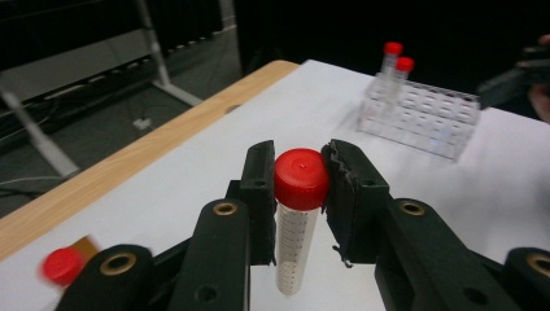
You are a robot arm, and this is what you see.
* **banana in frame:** No.
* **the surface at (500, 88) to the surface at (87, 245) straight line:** 383 millimeters.
